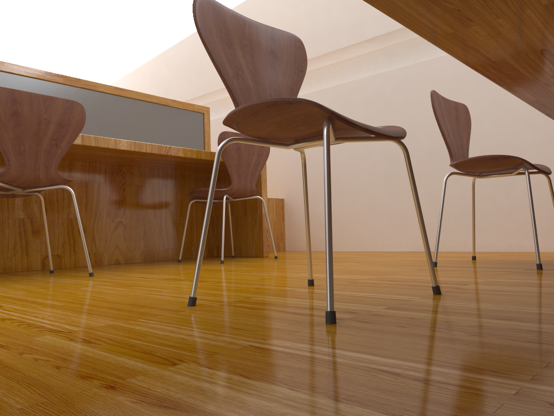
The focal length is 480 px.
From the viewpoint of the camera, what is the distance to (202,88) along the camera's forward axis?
4.54 m

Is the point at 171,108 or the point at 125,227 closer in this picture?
the point at 125,227

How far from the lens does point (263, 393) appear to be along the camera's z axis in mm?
448

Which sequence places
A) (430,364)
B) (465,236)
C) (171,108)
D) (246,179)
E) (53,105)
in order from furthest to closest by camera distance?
1. (171,108)
2. (465,236)
3. (246,179)
4. (53,105)
5. (430,364)

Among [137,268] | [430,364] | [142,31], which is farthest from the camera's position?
[142,31]

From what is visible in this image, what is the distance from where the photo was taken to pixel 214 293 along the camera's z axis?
1.22m

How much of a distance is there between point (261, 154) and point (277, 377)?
226cm

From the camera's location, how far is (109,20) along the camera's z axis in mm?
5986

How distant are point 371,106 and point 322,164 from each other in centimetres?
56

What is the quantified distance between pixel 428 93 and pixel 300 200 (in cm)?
122

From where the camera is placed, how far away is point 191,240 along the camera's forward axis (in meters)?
3.07

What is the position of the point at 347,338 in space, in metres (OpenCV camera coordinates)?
(0.10, 0.18, 0.66)

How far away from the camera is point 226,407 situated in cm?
41

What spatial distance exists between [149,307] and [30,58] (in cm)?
800

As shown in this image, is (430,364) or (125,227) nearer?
(430,364)

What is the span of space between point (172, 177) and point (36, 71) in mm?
941

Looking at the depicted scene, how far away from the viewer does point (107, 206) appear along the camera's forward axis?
2.66 m

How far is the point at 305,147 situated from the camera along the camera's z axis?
109 centimetres

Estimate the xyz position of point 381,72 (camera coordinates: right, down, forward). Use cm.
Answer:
(71, -92, 326)

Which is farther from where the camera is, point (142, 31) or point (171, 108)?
point (142, 31)

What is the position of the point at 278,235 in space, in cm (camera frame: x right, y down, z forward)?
(1, 22, 376)

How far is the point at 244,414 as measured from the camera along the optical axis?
1.30 feet

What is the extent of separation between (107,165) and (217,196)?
65 centimetres
